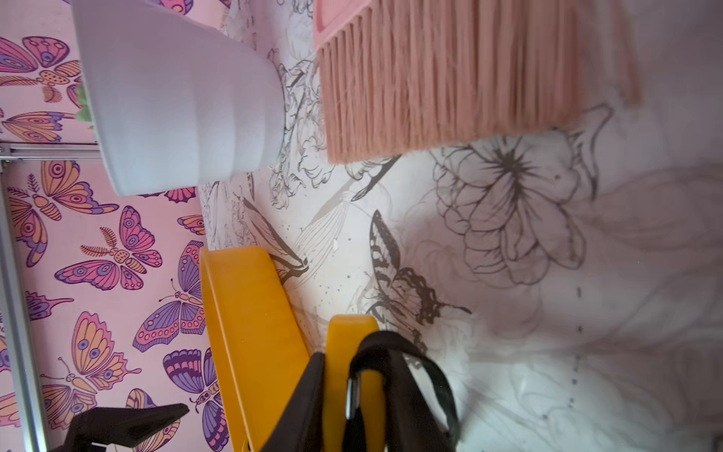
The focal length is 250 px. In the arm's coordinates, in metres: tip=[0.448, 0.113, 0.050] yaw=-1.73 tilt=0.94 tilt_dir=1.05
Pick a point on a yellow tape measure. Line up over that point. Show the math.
Yellow tape measure: at (352, 340)
Spot straight below the gripper: (428, 325)
Gap right in the image ≈ 0.005 m, after correcting for the viewing angle (in raw pixels, the point is left of the landing spot)
Gap up in the image ≈ 0.015 m, after correcting for the viewing angle (in raw pixels, the point is below the landing spot)
Image right, in the arm's axes = (cos(yaw), sin(yaw)) = (cos(-1.73), sin(-1.73)) = (-0.159, -0.987)
Image up, in the arm's axes = (-sin(yaw), cos(yaw)) = (0.987, -0.159)
Move = gap right × image right + gap up × image up = 0.005 × (-0.159, -0.987) + 0.015 × (0.987, -0.159) = (0.014, -0.007) m
New position = tip + move = (0.448, 0.113) + (0.014, -0.007) = (0.462, 0.106) m
Length of the move = √(0.014² + (-0.007)²) = 0.016 m
Lined up to begin with (within 0.02 m)? 0.016 < 0.02, so yes
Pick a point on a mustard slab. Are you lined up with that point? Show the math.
Mustard slab: at (250, 332)
Spot straight below the gripper: (428, 325)
Gap right in the image ≈ -0.144 m
Gap up in the image ≈ -0.060 m
Image right, in the arm's axes = (cos(yaw), sin(yaw)) = (cos(-1.73), sin(-1.73)) = (-0.159, -0.987)
Image up, in the arm's axes = (-sin(yaw), cos(yaw)) = (0.987, -0.159)
Move = gap right × image right + gap up × image up = -0.144 × (-0.159, -0.987) + (-0.060) × (0.987, -0.159) = (-0.036, 0.152) m
New position = tip + move = (0.448, 0.113) + (-0.036, 0.152) = (0.412, 0.265) m
Length of the move = √((-0.036)² + 0.152²) = 0.156 m
Lined up (within 0.02 m)? 0.156 ≥ 0.02, so no
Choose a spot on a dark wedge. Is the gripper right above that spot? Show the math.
Dark wedge: at (128, 419)
Spot straight below the gripper: (428, 325)
Gap right in the image ≈ -0.209 m
Gap up in the image ≈ -0.137 m
Image right, in the arm's axes = (cos(yaw), sin(yaw)) = (cos(-1.73), sin(-1.73)) = (-0.159, -0.987)
Image up, in the arm's axes = (-sin(yaw), cos(yaw)) = (0.987, -0.159)
Move = gap right × image right + gap up × image up = -0.209 × (-0.159, -0.987) + (-0.137) × (0.987, -0.159) = (-0.102, 0.228) m
New position = tip + move = (0.448, 0.113) + (-0.102, 0.228) = (0.346, 0.341) m
Length of the move = √((-0.102)² + 0.228²) = 0.250 m
Lined up (within 0.02 m)? 0.250 ≥ 0.02, so no
